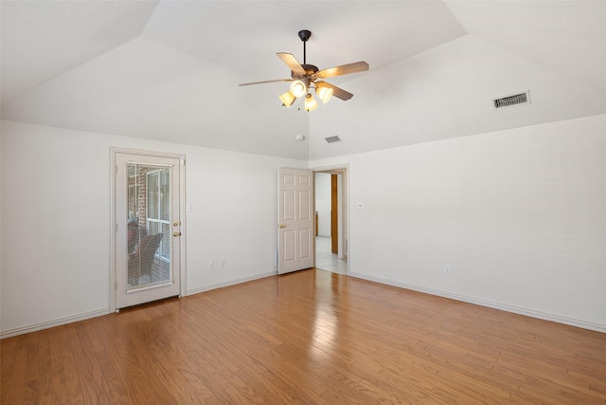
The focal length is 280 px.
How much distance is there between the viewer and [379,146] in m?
4.84

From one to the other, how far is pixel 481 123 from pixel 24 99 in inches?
207

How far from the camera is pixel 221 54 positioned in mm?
2918

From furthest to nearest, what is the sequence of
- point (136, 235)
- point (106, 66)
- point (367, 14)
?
point (136, 235) → point (106, 66) → point (367, 14)

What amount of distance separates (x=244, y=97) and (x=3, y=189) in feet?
9.40

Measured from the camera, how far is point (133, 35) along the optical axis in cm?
241

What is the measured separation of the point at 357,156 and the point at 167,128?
3.26 meters

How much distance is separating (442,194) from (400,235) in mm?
970

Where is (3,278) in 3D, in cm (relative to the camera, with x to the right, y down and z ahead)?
(-320, 81, 295)

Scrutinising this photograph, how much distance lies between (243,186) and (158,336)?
274 cm

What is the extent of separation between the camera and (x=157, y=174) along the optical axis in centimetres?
405

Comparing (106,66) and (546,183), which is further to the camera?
(546,183)

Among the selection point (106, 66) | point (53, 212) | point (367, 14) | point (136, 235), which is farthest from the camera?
point (136, 235)

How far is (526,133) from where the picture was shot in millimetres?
3449

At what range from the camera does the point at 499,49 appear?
2.67 metres

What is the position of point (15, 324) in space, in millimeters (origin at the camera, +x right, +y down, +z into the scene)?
(-3132, 1331, 3014)

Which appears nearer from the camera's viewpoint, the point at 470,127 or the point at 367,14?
the point at 367,14

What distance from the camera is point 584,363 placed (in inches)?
96.1

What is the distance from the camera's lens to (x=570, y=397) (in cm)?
203

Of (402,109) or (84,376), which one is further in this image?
(402,109)

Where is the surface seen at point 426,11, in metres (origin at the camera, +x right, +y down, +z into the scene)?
(1.01, -1.56, 2.27)

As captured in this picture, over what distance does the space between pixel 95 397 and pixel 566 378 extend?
3689mm

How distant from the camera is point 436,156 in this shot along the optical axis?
4.27 metres
